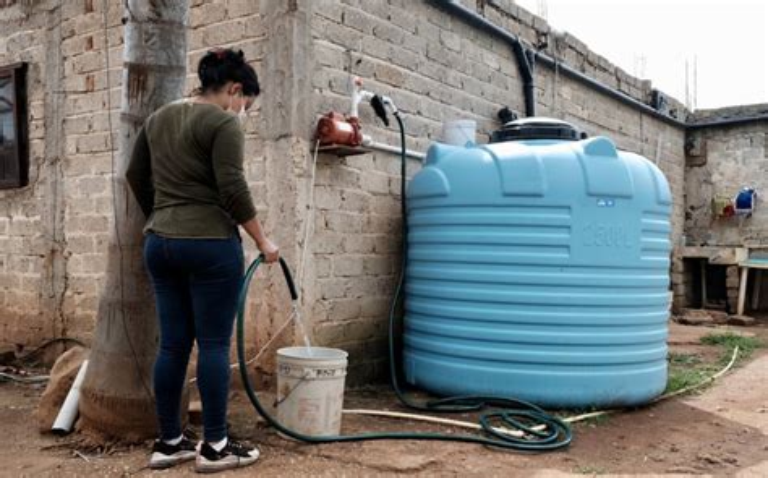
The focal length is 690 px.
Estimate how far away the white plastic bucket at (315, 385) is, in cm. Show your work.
Edges: (311, 346), (311, 435)
True size ≈ 37.8 cm
Size in the image = 435 - 346 = 89 px
Distance from the camera = focal length × true size / size in the image = 690 × 37.8 / 89 = 293.1 cm
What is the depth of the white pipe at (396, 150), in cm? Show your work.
Edges: (361, 139), (423, 159)
True size ≈ 41.2 cm
Size in the image = √((423 - 361)² + (159 - 139)²) = 65 px
Distance from the camera = focal length × true size / size in the image = 690 × 41.2 / 65 = 437.4 cm
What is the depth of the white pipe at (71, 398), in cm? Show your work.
Edges: (88, 360), (54, 432)
True size ≈ 35.3 cm
Size in the image = √((88 - 54)² + (432 - 360)²) = 80 px
Distance from the camera = focal length × true size / size in the image = 690 × 35.3 / 80 = 304.5 cm
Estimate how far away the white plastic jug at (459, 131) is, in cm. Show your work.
Edges: (443, 132), (476, 132)
True size ≈ 23.3 cm
Size in the image = 476 - 443 = 33 px
Distance from the camera = focal length × true size / size in the image = 690 × 23.3 / 33 = 487.2 cm
